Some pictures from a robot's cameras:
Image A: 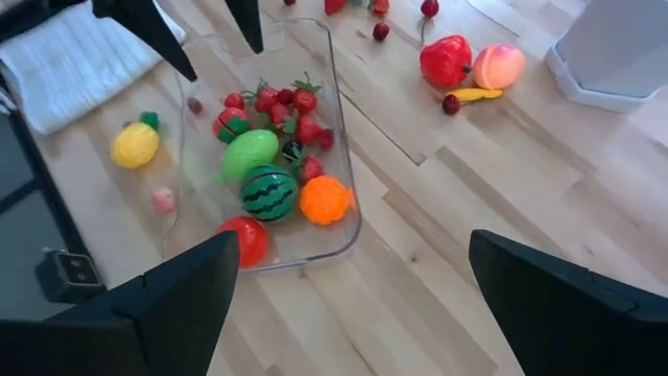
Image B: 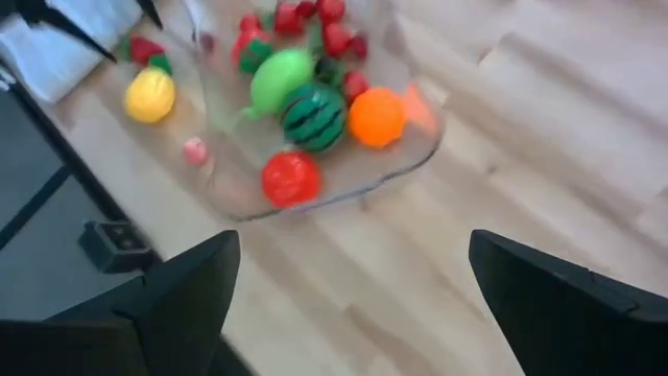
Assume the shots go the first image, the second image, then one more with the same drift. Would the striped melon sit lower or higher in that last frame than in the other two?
Higher
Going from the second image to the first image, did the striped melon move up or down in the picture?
Down
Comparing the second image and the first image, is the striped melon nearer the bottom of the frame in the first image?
Yes
